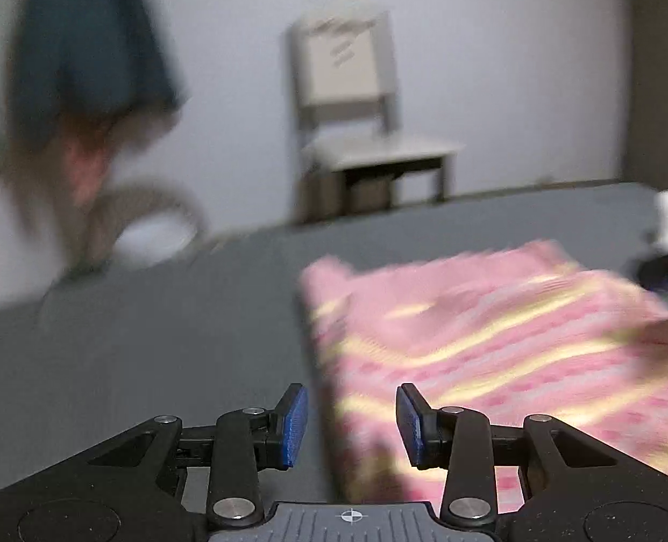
Depth reading at point (x=476, y=176)? Round it.
Answer:
1.8 metres
Depth of point (x=242, y=88) from the viewer? Round it.
Answer:
1.3 metres
Estimate how far from the lens point (x=431, y=152) is. Round it.
Answer:
1.2 metres
If I'm looking through this camera, how far away is point (x=366, y=88)? Round it.
Answer:
1.4 metres
Is point (x=331, y=33) out past 2 metres from the camera? Reply YES or NO.
Answer:
NO
What's the depth of point (x=187, y=204) in this frame? Round it.
Answer:
1.5 metres
